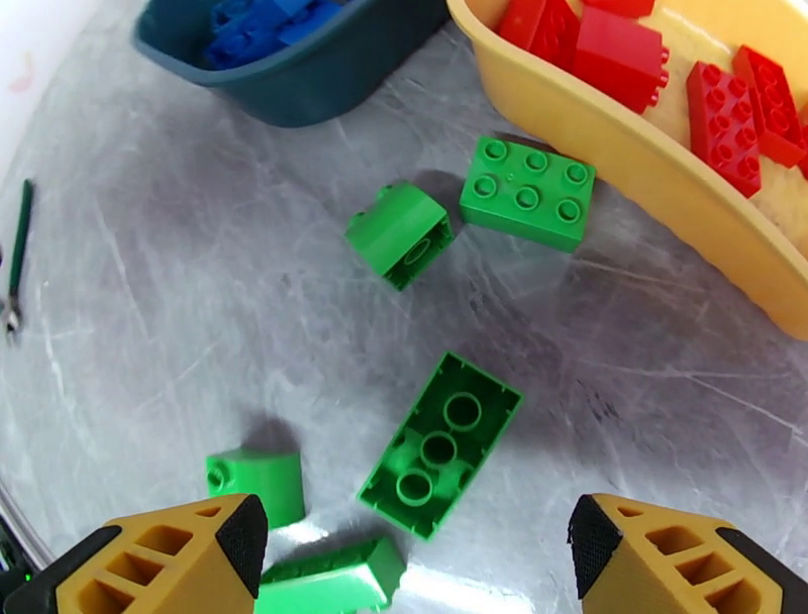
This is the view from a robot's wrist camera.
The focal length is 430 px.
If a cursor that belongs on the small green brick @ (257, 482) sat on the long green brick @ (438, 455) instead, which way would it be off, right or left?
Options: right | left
right
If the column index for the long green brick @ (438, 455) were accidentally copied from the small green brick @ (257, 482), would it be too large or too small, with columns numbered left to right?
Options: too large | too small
too small
